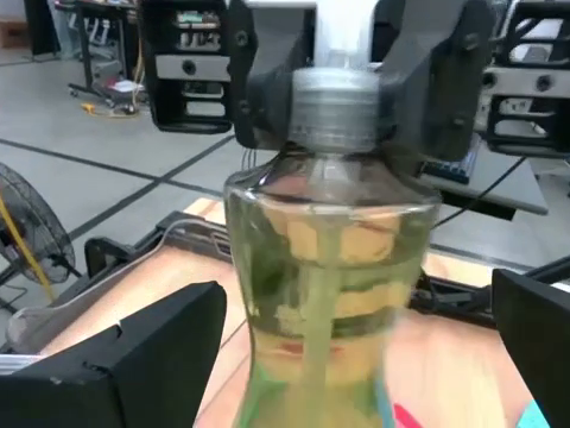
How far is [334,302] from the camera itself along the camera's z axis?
94 millimetres

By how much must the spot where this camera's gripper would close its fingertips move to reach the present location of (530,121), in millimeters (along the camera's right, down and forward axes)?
(82, -58, 42)

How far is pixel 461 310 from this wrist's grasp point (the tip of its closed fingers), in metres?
0.522

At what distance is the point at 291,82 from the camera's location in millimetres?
102

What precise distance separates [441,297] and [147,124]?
3.728 metres

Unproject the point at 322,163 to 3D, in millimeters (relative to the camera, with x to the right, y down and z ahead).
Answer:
(10, -13, 97)

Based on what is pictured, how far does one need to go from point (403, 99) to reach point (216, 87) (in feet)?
0.348

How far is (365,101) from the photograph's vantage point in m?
0.095

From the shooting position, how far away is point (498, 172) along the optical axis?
0.950 metres

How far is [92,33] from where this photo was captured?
4.468 metres

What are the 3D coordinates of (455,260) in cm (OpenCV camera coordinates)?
(31.7, 8.7, 68.8)

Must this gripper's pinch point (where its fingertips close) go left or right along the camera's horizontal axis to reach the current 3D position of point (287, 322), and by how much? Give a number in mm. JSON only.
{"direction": "left", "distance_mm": 19}

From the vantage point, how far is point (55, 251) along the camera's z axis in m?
1.471

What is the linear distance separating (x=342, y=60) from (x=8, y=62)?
6.168 m

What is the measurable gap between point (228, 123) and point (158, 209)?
94.57 inches

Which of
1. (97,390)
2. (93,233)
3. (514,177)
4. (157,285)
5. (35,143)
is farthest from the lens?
(35,143)

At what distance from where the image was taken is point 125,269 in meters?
0.577

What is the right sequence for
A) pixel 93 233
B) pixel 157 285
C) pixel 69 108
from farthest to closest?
pixel 69 108, pixel 93 233, pixel 157 285

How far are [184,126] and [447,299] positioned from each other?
0.515m

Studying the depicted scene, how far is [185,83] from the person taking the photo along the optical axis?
0.174 meters

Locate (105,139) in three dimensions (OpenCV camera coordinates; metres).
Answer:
(-1.486, -0.616, 3.328)

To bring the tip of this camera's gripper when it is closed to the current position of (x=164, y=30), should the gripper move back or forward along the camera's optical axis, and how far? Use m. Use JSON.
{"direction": "forward", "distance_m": 0.055}

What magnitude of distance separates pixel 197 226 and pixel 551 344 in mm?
647

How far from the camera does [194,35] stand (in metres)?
0.165

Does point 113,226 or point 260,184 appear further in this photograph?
point 113,226

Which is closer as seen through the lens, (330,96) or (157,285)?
(330,96)

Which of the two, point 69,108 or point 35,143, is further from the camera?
point 69,108
